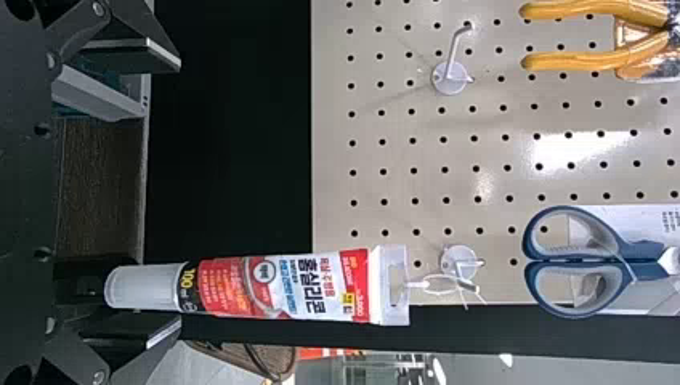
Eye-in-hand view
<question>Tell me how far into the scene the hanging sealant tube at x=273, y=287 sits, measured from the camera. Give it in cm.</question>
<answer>23.0cm</answer>
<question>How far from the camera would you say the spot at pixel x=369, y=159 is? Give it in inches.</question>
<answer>13.2in</answer>
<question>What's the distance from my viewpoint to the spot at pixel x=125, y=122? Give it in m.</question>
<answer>0.480m</answer>
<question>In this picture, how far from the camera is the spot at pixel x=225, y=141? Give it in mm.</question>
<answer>472mm</answer>
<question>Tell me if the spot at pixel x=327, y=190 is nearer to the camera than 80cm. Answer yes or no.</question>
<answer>yes</answer>
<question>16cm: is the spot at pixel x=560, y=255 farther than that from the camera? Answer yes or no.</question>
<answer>yes</answer>
